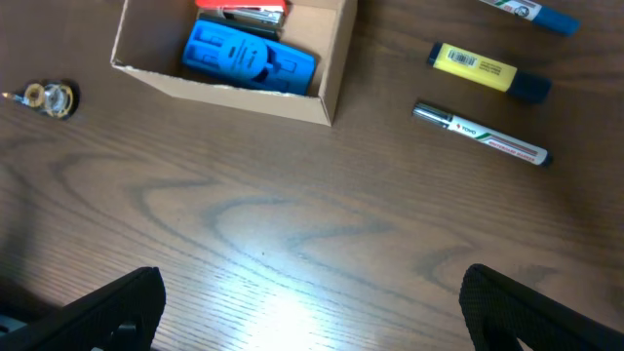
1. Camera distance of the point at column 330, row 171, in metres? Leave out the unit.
0.339
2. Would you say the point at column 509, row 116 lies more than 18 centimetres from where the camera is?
yes
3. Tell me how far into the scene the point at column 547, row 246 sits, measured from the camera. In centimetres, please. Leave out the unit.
30.5
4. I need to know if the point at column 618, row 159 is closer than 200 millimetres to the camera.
no
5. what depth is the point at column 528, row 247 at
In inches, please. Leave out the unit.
12.1
